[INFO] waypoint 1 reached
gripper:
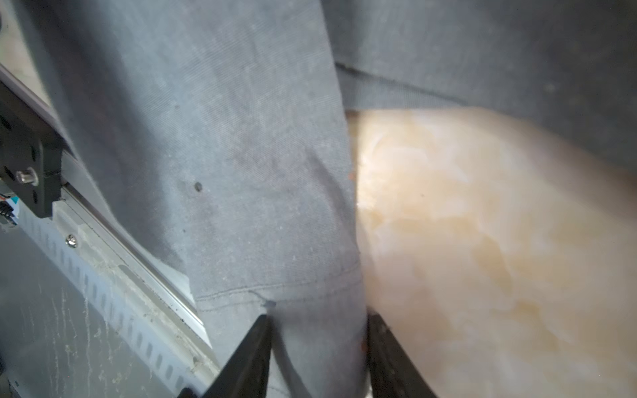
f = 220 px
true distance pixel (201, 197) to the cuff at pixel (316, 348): 74mm
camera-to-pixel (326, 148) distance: 76mm
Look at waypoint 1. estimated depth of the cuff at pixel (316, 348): 89mm
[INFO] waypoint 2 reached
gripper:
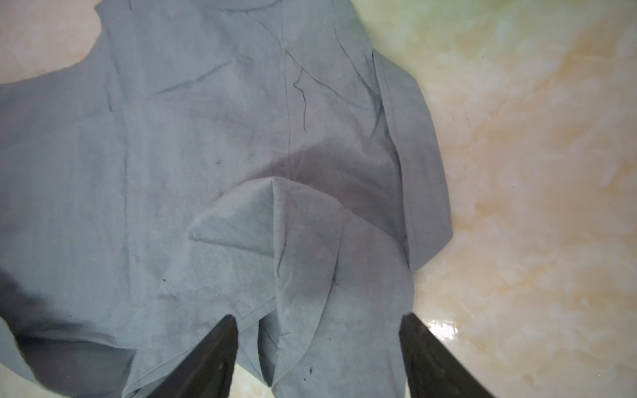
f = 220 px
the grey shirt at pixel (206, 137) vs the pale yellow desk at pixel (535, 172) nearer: The pale yellow desk
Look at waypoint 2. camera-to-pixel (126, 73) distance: 282mm
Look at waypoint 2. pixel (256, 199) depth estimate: 161mm
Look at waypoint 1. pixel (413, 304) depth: 86mm
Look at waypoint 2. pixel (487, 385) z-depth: 168mm
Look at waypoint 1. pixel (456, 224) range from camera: 75mm
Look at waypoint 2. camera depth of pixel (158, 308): 187mm
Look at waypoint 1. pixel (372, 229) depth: 86mm
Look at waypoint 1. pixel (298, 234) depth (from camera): 85mm
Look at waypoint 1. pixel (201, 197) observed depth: 94mm
